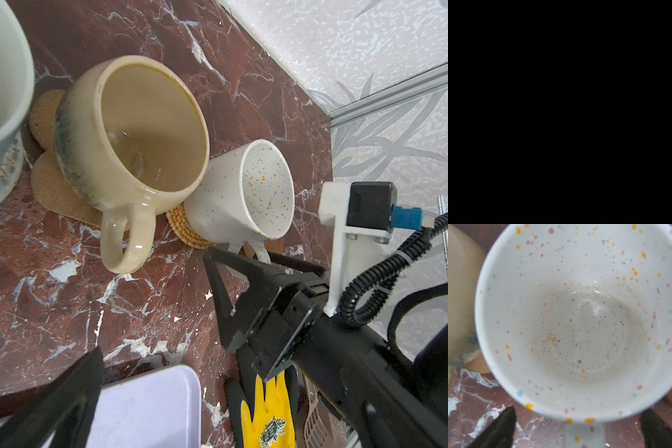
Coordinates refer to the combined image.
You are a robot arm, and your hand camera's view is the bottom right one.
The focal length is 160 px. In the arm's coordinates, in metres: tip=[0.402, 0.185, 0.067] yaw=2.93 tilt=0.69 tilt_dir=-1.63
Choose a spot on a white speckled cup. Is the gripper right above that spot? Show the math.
White speckled cup: at (587, 306)
Spot straight below the gripper: (574, 414)
Error right in the picture ≈ 0.008 m
Error up in the picture ≈ 0.077 m
Picture right, in the arm's axes = (cos(yaw), sin(yaw)) = (cos(2.93), sin(2.93)) = (-0.978, 0.210)
Picture up, in the arm's axes = (-sin(yaw), cos(yaw)) = (-0.210, -0.978)
Move = error right × picture right + error up × picture up = 0.008 × (-0.978, 0.210) + 0.077 × (-0.210, -0.978) = (-0.024, -0.074) m
Goal = tip + move = (0.402, 0.185) + (-0.024, -0.074) = (0.378, 0.111) m
Distance to move = √((-0.024)² + (-0.074)²) = 0.078 m
Lined up (within 0.02 m)? 0.078 ≥ 0.02, so no
